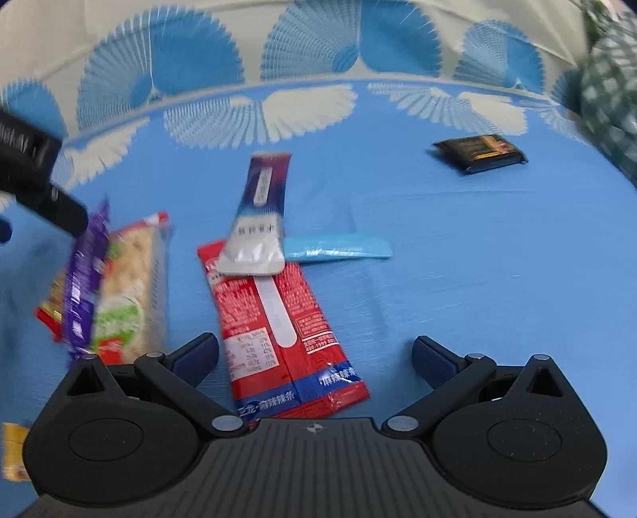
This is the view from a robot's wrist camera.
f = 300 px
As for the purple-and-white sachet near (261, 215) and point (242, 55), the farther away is point (242, 55).
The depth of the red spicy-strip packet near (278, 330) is 6.0 in.
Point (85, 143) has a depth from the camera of 13.0 in.
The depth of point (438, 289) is 6.7 in.
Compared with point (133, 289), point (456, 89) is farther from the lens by 8.9 in.
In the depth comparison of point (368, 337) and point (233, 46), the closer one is point (368, 337).
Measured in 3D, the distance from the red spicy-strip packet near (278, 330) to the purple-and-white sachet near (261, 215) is 3.2 in.
